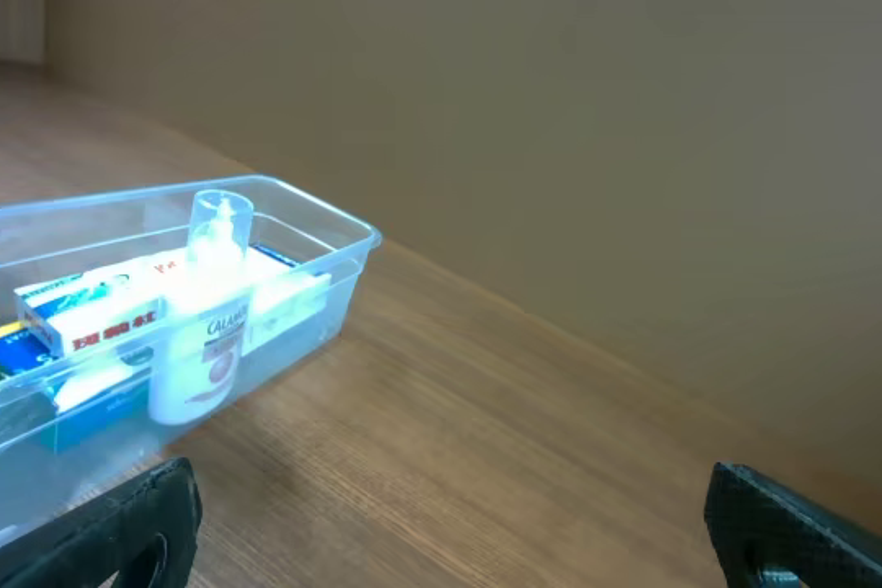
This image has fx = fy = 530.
[request] Longest side of the bottle near 204,348 — how long? I need it in cm. Leave out the unit.
[reply] 14.4
[request] Find the distance between the bottle near 204,348 and the camera. I need it in cm. Leave out the unit.
[reply] 29.0
[request] How far do you reckon the bottle near 204,348 is from the container near 38,454? I need it in cm. Leave out the unit.
[reply] 8.6
[request] Report the depth value at the container. I need it in cm. Leave out the unit.
[reply] 22.4
